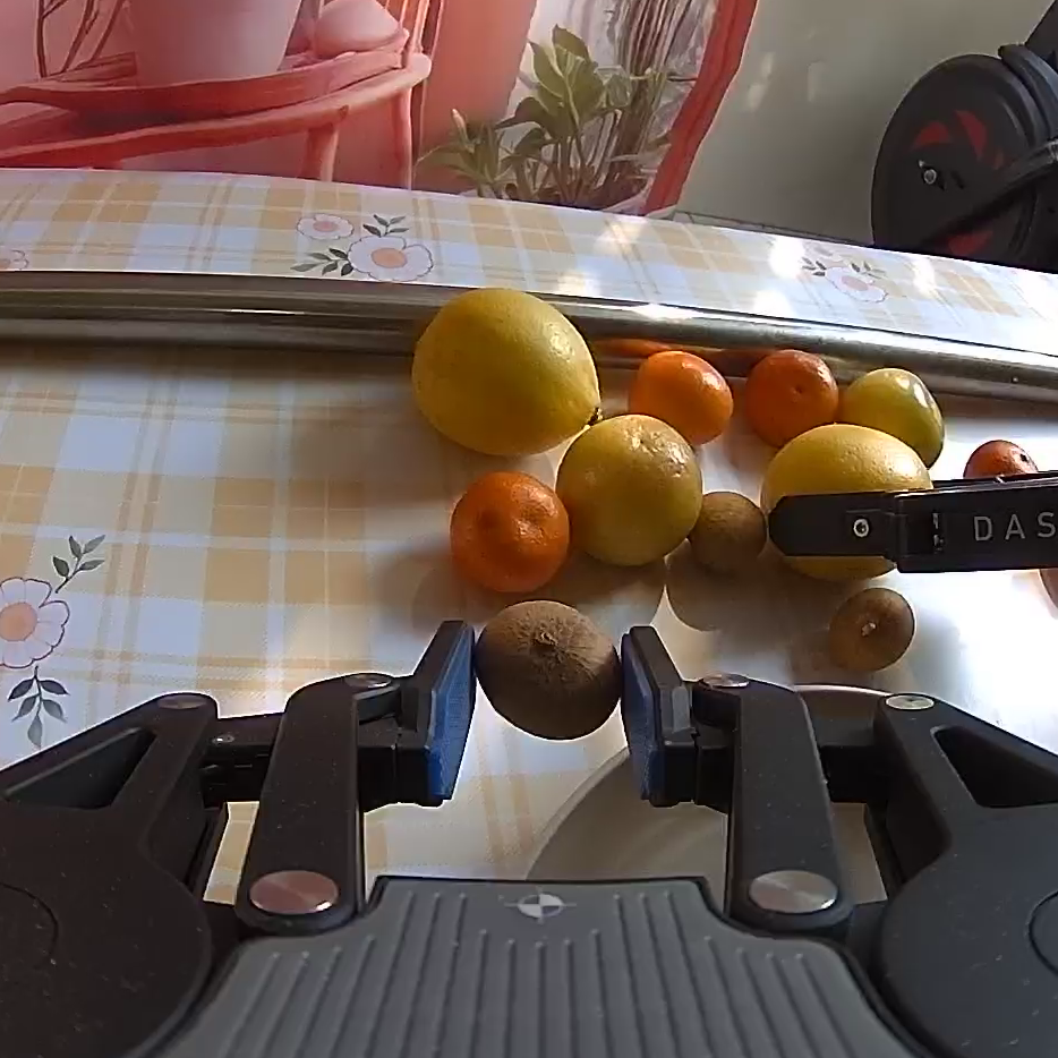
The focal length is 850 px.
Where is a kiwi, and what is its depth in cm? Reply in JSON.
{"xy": [551, 668], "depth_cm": 14.1}
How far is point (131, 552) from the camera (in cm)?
23.3
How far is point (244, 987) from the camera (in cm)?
4.8
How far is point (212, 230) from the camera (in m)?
0.364
